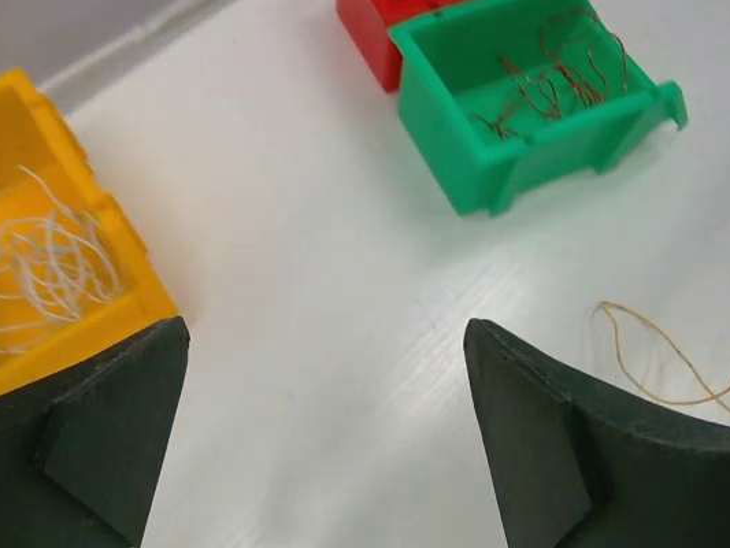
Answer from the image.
the surface at (212, 155) depth beyond the surface at (519, 374) (cm):
28
straight-line distance the surface at (311, 250) to the surface at (321, 17) (cm):
22
the surface at (537, 377) to the surface at (582, 223) straight line (cm):
31
farthest of the surface at (582, 223) and the surface at (95, 484):
surface at (582, 223)
greater camera distance (the surface at (321, 17), the surface at (311, 250)):
surface at (321, 17)
